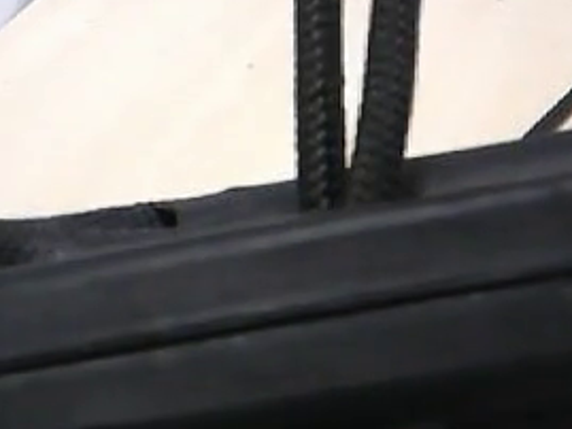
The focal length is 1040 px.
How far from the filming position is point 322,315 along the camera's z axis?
88 mm

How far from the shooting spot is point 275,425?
8.9cm

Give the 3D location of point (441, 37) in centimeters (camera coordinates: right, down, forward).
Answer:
(7.1, -8.2, 48.1)

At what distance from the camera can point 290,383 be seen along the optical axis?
0.086 meters

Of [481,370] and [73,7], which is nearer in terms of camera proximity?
[481,370]

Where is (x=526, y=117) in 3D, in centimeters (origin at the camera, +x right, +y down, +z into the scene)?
(9.7, -3.9, 42.0)

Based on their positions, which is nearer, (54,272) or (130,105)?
(54,272)

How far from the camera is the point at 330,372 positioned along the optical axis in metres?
0.086

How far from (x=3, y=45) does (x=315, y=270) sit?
1.665 feet

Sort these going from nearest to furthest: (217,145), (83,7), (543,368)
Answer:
(543,368) → (217,145) → (83,7)

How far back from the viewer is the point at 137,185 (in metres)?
0.442

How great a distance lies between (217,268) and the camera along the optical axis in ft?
0.294

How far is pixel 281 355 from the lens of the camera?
87 millimetres

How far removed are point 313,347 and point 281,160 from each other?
34.8 centimetres

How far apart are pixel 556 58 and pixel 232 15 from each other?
0.173 metres

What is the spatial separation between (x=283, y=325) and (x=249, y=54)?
427 mm

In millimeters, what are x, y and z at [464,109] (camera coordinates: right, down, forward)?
(74, -44, 433)

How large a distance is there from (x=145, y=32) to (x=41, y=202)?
0.443 ft

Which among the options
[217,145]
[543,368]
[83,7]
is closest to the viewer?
[543,368]

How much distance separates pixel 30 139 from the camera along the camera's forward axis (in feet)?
1.600

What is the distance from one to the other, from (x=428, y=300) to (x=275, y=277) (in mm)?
13

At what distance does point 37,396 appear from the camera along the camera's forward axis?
0.292 feet
